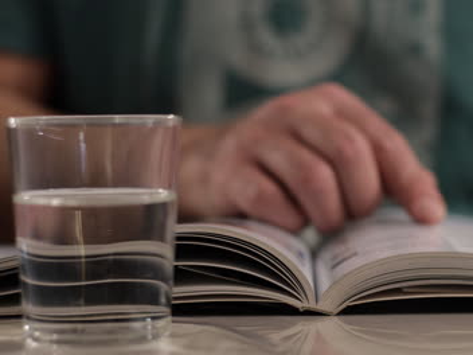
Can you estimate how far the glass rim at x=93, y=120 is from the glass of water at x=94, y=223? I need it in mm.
43 mm
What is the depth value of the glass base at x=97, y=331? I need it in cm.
43.9 cm
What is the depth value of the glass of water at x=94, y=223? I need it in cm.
44.0 cm
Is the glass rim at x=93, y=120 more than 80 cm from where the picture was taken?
no
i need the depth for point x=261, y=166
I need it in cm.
65.2 cm
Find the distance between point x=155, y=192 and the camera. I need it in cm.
45.0 cm
